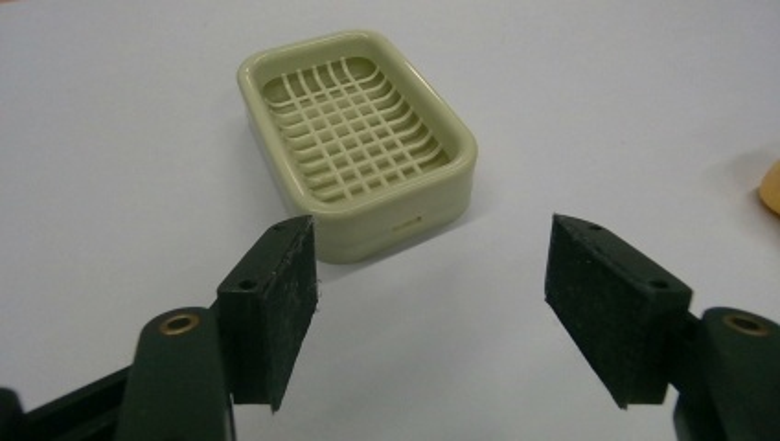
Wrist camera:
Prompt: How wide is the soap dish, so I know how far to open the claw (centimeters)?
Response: 8.4 centimeters

